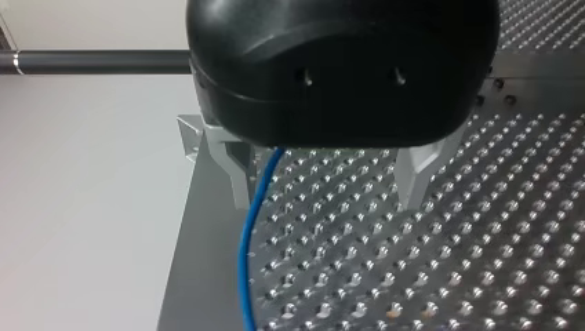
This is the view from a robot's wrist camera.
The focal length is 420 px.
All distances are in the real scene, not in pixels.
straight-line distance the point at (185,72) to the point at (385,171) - 31.5 cm
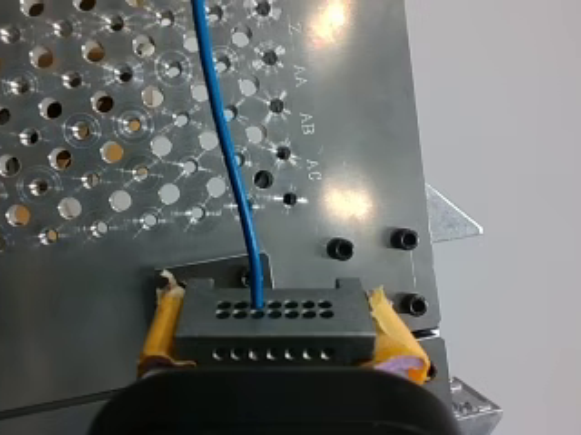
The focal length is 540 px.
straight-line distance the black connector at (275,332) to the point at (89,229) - 13.9 cm
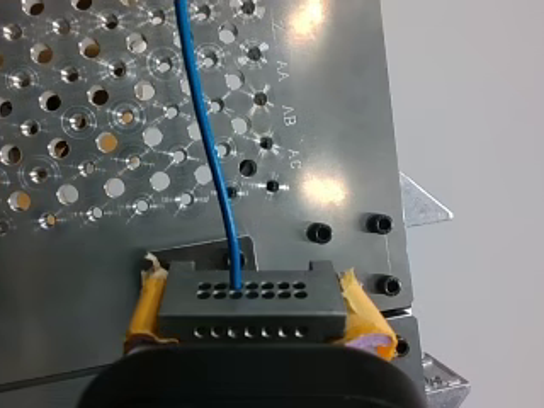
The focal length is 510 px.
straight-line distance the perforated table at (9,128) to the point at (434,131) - 21.5 cm
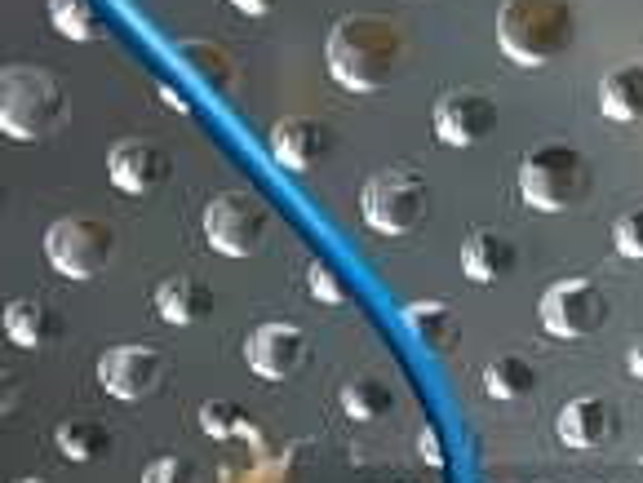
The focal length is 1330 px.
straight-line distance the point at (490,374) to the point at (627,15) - 5.4 cm
